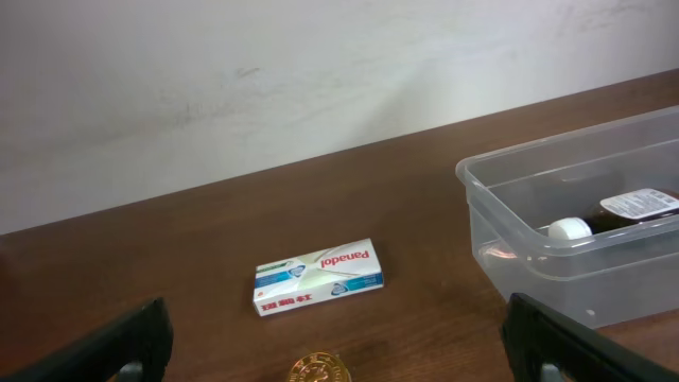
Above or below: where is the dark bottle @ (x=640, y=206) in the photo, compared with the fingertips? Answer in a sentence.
In the photo, the dark bottle @ (x=640, y=206) is above the fingertips.
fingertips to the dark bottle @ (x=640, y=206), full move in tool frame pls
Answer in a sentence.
You'd move 26.5 centimeters right, 7.2 centimeters down and 19.5 centimeters forward.
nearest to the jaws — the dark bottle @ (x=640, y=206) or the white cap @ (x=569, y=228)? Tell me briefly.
Nearer: the white cap
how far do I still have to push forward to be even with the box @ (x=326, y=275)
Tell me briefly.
18.8 centimeters.
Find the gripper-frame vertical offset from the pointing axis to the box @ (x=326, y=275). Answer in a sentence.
The TCP, moving up or down in the gripper's frame to center on the box @ (x=326, y=275), needs to go 14.2 centimeters down.
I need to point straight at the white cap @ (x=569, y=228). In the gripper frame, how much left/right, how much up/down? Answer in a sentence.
The in-plane displacement from the gripper axis to the white cap @ (x=569, y=228) amounts to 19.1 centimeters right and 8.1 centimeters down.
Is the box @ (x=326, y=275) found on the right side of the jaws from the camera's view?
no
